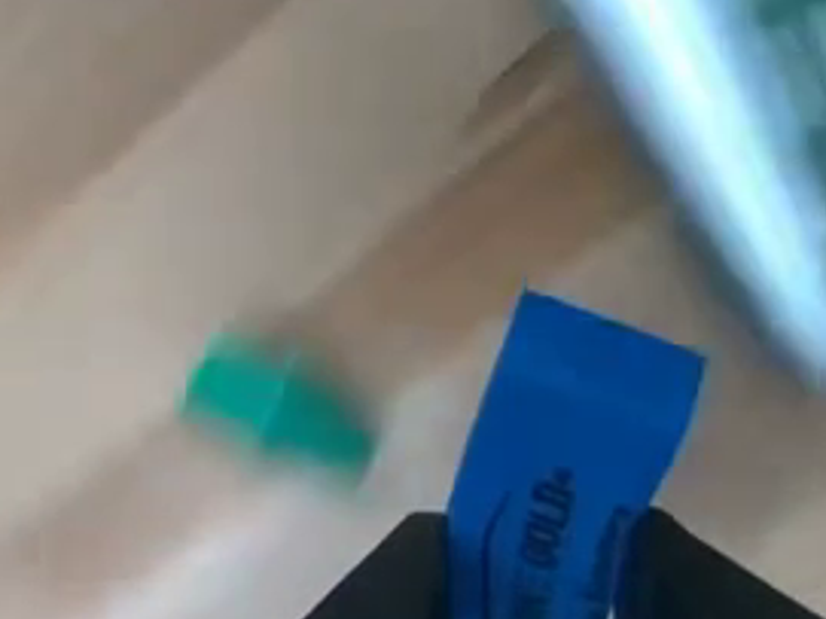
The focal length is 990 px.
the small blue eraser at (574,428) distance to camera: 10 centimeters
range the small blue eraser at (574,428) to the tiny green eraser at (278,407): 4 centimeters
viewer distance to the tiny green eraser at (278,407): 12 centimeters
